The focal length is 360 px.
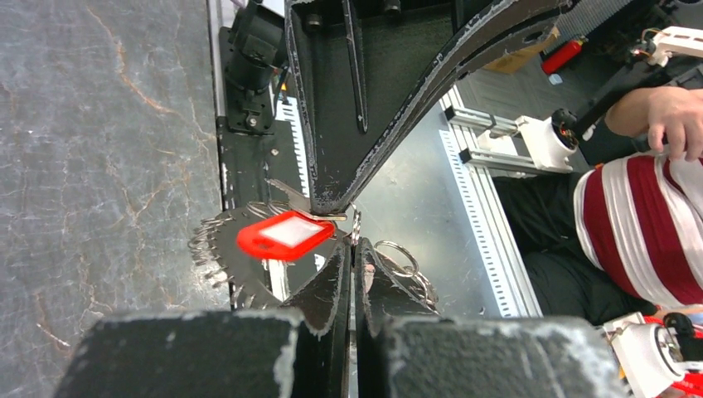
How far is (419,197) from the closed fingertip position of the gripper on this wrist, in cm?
52.3

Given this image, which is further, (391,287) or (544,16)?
(544,16)

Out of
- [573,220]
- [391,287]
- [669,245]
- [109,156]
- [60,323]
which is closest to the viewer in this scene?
[391,287]

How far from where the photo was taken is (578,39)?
3.509m

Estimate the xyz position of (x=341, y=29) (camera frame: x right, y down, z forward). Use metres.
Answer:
(-0.006, -0.066, 0.138)

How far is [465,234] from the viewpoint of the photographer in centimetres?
68.5

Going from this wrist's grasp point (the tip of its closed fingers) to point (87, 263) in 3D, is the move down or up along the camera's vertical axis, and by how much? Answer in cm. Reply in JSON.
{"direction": "down", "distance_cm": 4.5}

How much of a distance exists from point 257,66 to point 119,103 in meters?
0.180

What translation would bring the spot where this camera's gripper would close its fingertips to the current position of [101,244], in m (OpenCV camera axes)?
(-0.267, 0.028, 0.224)

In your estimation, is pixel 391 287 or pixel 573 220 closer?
pixel 391 287

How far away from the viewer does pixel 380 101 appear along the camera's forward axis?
0.443 feet

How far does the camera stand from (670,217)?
2.394 feet

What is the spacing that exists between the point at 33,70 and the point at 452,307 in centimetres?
64.7

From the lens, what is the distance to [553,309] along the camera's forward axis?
29.05 inches

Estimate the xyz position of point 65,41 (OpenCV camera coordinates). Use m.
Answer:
(-0.364, -0.198, 0.442)

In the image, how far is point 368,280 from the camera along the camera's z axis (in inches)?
3.81

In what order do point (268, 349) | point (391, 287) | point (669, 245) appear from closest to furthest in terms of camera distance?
point (268, 349)
point (391, 287)
point (669, 245)

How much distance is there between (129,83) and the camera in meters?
0.463

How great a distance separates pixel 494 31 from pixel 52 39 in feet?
1.773

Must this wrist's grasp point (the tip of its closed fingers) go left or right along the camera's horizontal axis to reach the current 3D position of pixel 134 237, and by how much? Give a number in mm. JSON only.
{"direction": "left", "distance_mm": 243}

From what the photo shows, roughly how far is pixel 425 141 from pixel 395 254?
28.0cm

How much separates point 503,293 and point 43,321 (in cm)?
66.2

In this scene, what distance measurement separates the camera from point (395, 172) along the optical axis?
653 mm

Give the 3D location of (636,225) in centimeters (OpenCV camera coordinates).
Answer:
(60.7, 5.4, 77.2)

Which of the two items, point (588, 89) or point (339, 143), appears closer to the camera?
point (339, 143)

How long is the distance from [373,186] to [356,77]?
1.571 feet

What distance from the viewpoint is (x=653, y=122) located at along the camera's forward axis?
72.0cm
